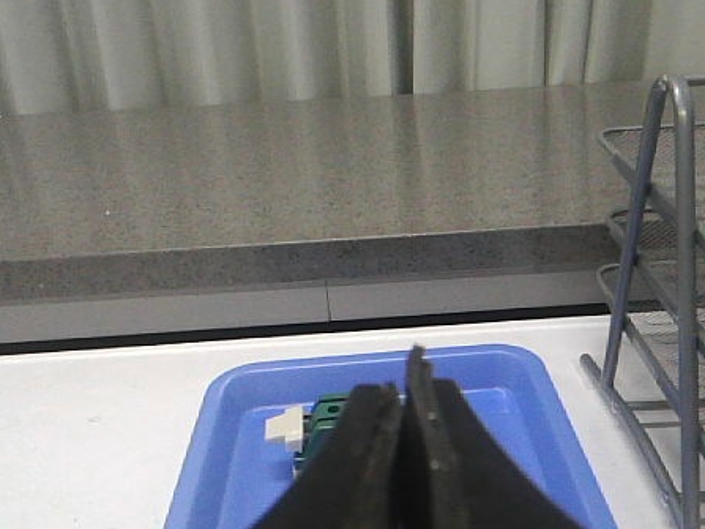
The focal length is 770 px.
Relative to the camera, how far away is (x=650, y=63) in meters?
1.319

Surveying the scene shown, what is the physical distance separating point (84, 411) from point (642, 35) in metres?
1.090

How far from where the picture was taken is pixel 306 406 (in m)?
0.621

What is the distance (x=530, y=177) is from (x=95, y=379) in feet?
1.576

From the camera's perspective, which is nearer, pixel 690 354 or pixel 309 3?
pixel 690 354

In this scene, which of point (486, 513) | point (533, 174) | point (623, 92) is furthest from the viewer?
point (623, 92)

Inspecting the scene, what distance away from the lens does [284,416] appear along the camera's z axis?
0.546 metres

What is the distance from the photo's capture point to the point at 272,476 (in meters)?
0.550

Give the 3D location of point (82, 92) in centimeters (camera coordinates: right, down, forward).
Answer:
(-45.7, -29.3, 135.2)

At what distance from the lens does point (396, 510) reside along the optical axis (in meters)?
0.099

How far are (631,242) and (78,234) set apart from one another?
51.5 centimetres

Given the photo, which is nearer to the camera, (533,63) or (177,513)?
(177,513)

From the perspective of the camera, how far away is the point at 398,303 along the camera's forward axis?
0.737 m

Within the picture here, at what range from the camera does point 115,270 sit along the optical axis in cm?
71.8

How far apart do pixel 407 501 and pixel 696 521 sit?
398 millimetres

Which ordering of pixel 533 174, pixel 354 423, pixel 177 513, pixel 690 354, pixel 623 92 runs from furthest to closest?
pixel 623 92
pixel 533 174
pixel 177 513
pixel 690 354
pixel 354 423

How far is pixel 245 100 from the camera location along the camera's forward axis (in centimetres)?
134.6

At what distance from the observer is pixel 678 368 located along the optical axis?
42.1cm

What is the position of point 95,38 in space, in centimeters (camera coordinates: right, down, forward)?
(-41.8, -36.9, 129.6)

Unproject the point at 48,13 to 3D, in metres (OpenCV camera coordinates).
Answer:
(-0.488, -0.404, 1.284)

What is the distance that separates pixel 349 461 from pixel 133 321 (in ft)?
2.252

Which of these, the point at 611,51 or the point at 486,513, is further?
the point at 611,51

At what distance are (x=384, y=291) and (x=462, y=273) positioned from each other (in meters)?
0.076
